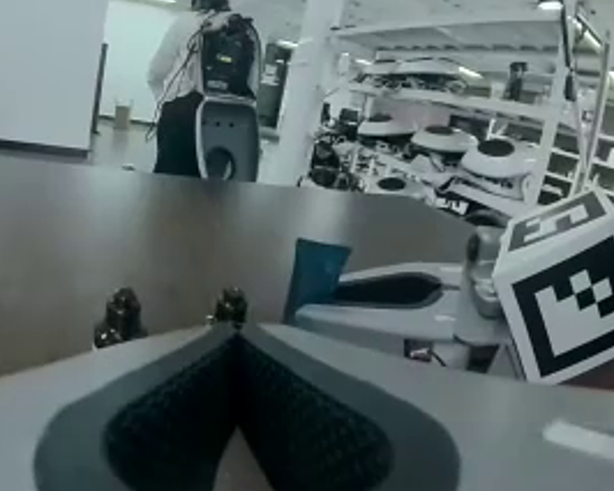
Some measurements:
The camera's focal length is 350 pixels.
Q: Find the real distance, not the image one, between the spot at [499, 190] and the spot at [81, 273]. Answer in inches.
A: I'd say 65.4 in.
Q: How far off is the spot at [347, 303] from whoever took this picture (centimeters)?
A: It's about 23.8 cm away.
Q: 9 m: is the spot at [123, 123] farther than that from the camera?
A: no
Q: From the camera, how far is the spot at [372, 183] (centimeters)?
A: The depth is 231.5 cm.
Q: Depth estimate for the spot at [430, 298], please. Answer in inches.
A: Depth: 8.3 in.
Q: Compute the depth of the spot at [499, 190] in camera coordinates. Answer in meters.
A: About 1.527 m from the camera.
